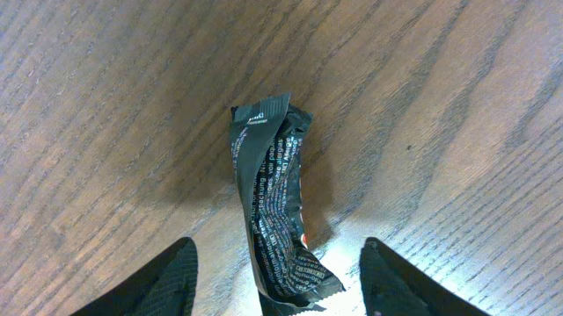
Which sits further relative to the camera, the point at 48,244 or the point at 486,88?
the point at 48,244

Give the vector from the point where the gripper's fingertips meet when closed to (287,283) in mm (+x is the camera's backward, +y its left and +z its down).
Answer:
(-4, -3, 9)

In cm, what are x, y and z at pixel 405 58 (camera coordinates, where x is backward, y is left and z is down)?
(-10.8, -4.8, -3.7)

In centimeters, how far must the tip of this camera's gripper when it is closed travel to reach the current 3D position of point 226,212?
3.7

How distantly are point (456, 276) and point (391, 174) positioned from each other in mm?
52

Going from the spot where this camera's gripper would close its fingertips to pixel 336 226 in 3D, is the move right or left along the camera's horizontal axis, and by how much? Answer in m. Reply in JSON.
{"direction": "right", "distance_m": 0.024}

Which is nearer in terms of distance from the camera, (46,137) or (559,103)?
(559,103)

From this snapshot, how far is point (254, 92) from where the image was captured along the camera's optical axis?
4.50 inches

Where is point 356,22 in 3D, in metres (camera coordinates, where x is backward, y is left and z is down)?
(-0.107, -0.029, -0.051)

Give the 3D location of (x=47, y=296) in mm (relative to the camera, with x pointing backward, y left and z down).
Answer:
(-137, 112, 68)

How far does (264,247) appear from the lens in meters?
0.094

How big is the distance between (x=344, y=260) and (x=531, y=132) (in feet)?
0.287

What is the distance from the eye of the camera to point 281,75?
0.113 metres

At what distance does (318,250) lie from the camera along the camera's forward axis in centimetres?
12.1

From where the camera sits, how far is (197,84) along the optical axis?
0.381 ft

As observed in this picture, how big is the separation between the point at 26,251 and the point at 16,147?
50mm

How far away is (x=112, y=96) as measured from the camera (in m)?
0.120

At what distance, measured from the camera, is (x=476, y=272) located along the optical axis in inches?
4.58

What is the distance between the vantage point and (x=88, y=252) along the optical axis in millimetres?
131

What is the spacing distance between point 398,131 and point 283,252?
64mm

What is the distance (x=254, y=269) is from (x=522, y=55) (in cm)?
12.4

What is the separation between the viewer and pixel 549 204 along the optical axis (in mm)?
110

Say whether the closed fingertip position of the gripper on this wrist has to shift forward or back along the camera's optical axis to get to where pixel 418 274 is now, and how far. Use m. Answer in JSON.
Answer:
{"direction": "back", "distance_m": 0.027}

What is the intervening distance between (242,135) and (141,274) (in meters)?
0.053
